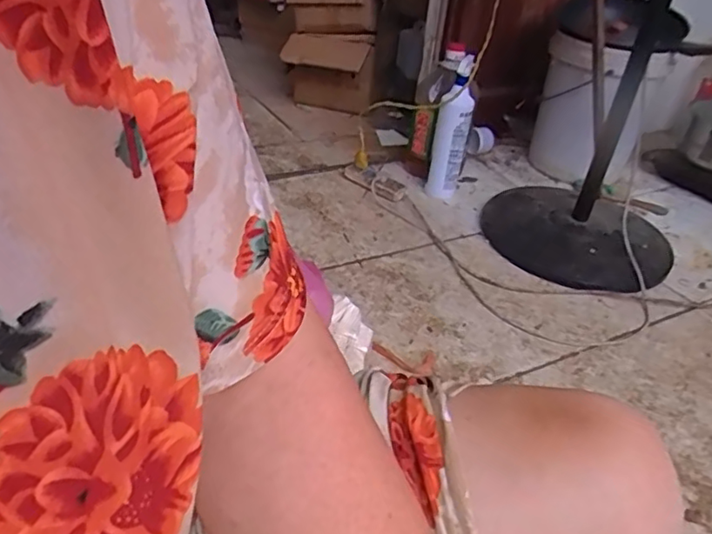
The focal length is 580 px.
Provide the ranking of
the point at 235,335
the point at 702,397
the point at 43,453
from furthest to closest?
the point at 702,397, the point at 235,335, the point at 43,453

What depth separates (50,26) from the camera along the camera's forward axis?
141mm

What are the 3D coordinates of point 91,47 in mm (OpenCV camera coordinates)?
(-65, -54, 143)

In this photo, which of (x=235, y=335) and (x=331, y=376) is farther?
(x=331, y=376)

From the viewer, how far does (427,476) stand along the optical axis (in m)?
0.29

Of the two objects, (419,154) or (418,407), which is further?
(419,154)

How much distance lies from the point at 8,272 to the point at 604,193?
5.759 ft

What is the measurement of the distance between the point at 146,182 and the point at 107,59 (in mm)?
32

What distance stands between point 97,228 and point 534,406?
9.49 inches

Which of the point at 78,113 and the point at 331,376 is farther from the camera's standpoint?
the point at 331,376

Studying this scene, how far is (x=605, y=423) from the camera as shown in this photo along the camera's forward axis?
29.6 cm

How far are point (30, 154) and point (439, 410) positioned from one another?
0.759 feet

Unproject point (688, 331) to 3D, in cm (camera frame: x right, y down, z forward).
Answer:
(66.5, 13.0, 117.4)

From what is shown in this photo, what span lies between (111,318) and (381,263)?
113.3 centimetres

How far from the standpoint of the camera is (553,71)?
168.9cm

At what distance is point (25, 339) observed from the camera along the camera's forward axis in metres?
0.14

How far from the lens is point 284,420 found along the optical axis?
24.7 cm

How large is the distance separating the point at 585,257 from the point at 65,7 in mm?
1328

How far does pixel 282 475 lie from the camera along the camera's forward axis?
240 mm

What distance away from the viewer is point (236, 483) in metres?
0.25

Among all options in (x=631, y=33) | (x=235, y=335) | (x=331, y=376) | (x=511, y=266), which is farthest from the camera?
(x=631, y=33)

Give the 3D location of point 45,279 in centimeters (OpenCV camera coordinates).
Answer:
(-7.4, 0.3, 14.0)

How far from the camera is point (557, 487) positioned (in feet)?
0.91
